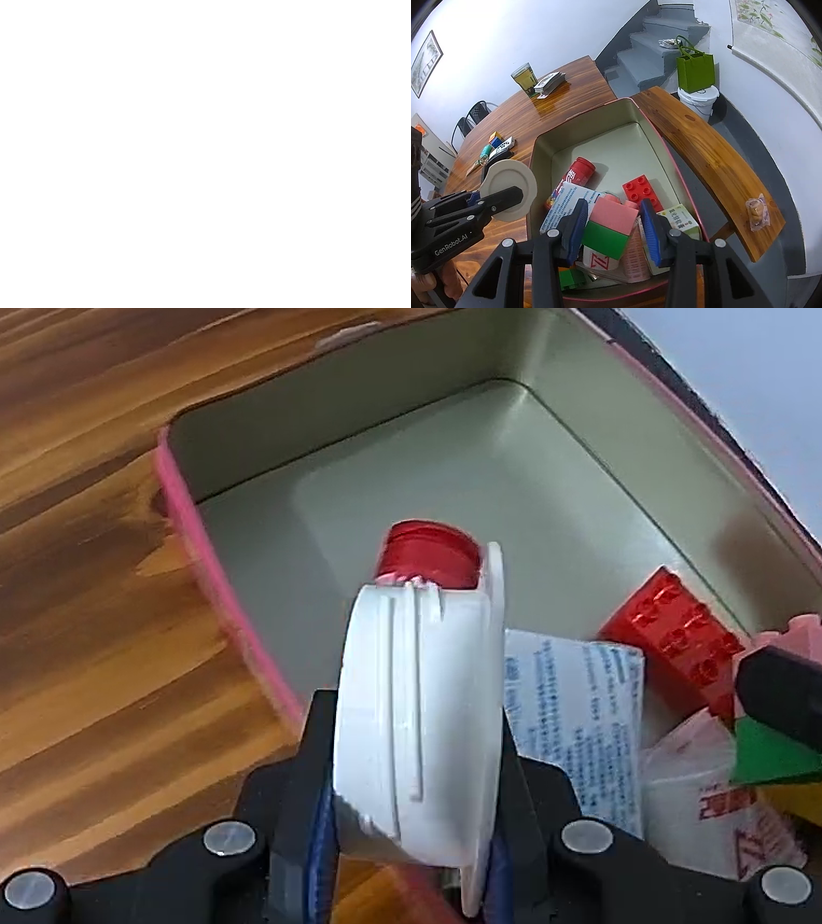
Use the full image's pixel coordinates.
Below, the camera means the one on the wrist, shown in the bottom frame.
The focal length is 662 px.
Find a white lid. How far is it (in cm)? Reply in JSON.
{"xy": [422, 728], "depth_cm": 8.9}
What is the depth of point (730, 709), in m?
0.20
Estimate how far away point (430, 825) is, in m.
0.09
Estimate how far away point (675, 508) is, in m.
0.26
